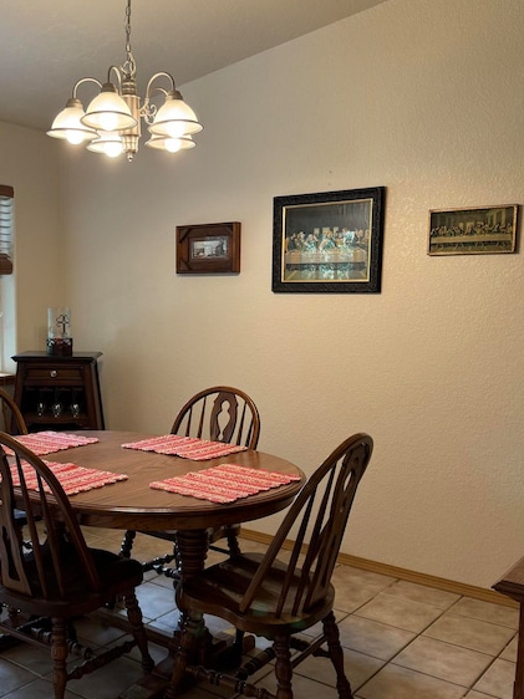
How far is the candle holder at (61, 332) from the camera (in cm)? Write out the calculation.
Endpoints: (58, 308), (58, 357)
Physical size ≈ 31.5 cm
Size in pixels = 357 − 308 = 49 px
Focal length ≈ 710 px
Depth = focal length × physical size ÷ size in pixels = 710 × 31.5 ÷ 49 = 456.4 cm
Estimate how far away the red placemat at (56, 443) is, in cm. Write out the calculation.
Endpoints: (23, 446), (98, 437)
Physical size ≈ 32.4 cm
Size in pixels = √((98 − 23)² + (446 − 437)²) = 76 px
Depth = focal length × physical size ÷ size in pixels = 710 × 32.4 ÷ 76 = 302.7 cm
